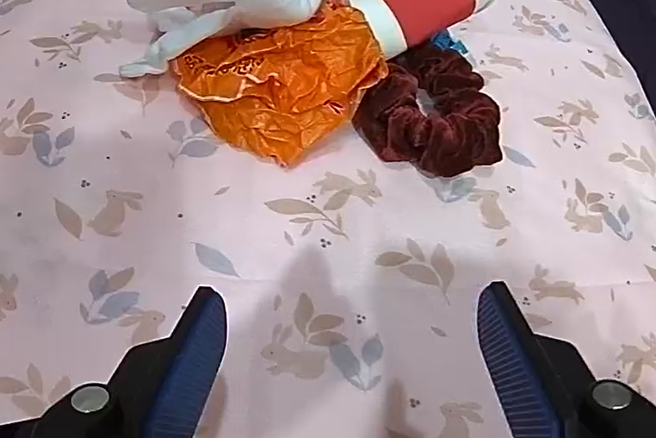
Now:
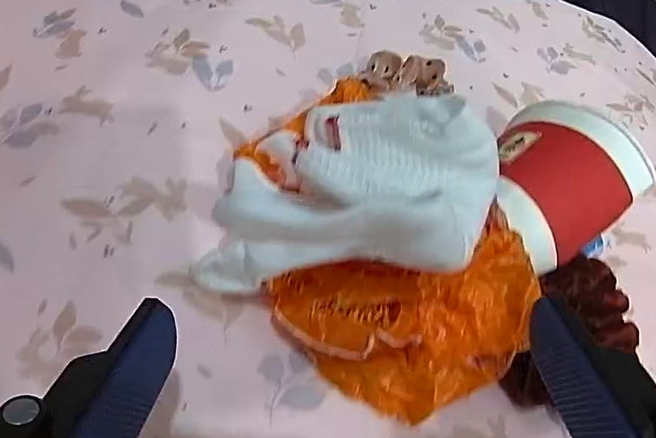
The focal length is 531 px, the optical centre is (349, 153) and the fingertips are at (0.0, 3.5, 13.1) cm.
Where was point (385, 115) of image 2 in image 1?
out of view
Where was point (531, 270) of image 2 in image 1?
[371, 32]
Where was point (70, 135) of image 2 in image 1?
[38, 3]
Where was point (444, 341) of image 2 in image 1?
[303, 89]
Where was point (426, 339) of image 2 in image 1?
[287, 85]
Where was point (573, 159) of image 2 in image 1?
out of view
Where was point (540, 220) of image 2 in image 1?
[388, 13]
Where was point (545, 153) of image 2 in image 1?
out of view
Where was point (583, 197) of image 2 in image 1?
out of view
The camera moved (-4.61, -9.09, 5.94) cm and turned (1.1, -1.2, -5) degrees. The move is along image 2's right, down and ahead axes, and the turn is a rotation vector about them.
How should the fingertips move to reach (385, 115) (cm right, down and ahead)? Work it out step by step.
Match in image 1: out of view, so can't triangulate
Depth by eye ≈ 17.7 cm
Right of the camera = (x − centre x) × depth ÷ focal length = (385 − 349) × 17.7 ÷ 531 = 1.2 cm
Down from the camera = (y − centre y) × depth ÷ focal length = (115 − 153) × 17.7 ÷ 531 = -1.3 cm
From the fingertips = (right, down, depth) − fingertips = (1.2, -1.3, 17.7) − (0.0, 3.5, 13.1) = (1.2, -4.8, 4.6) cm
Is that point where the fingertips would close? no
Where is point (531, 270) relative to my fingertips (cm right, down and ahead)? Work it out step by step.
Match in image 1: (371, 32)
Lens distortion: small
Corrected for the turn = (371, 32) rotated by (-1.1, 1.2, 5) degrees = (392, 45)
Disparity in y = 45 − 270 = -225 px
Pixels from centre = 45 − 153 = -108 px
Depth = (focal length × move down − pixels from centre × move ahead) ÷ disparity = (531 × (-9.09) − (-108) × 5.94) ÷ (-225) = (-4826.79 − (-641.52)) ÷ (-225) = -4185.27 ÷ (-225) = 18.6 cm
Right of the camera ≈ 6.8 cm
Down from the camera ≈ 4.3 cm
From the fingertips = (right, down, depth) − fingertips = (6.8, 4.3, 18.6) − (0.0, 3.5, 13.1) = (6.8, 0.8, 5.5) cm
Is that point where the fingertips would close? no
